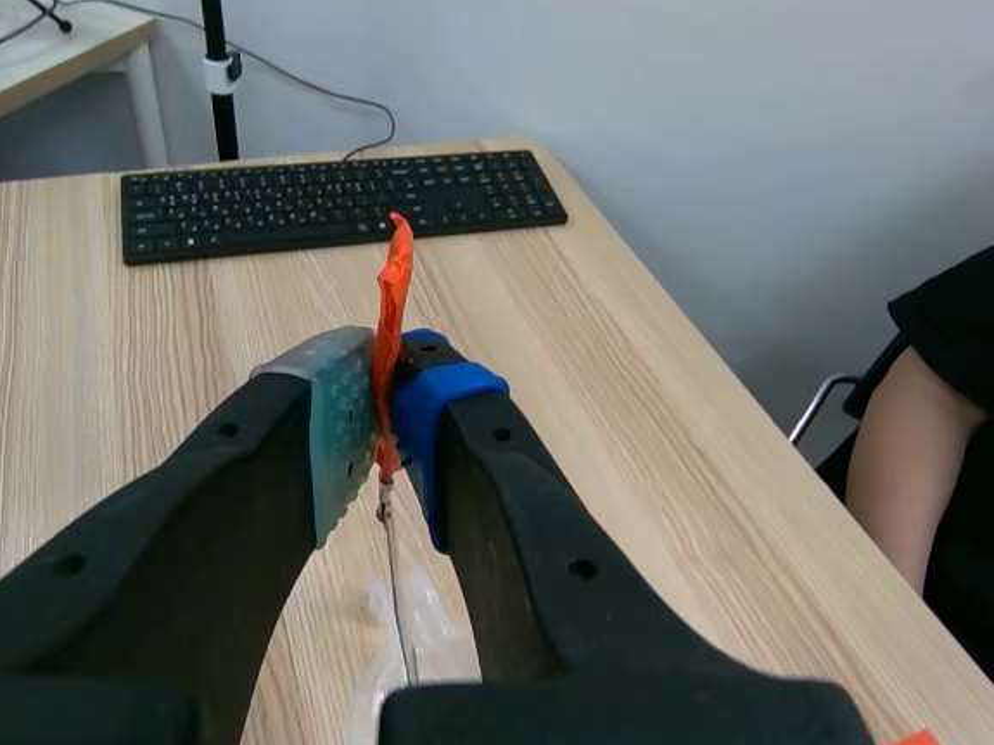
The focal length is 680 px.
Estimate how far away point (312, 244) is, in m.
0.620
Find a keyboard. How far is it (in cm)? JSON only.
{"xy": [182, 215], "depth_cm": 60.9}
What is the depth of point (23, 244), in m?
0.576
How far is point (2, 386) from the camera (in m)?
0.476
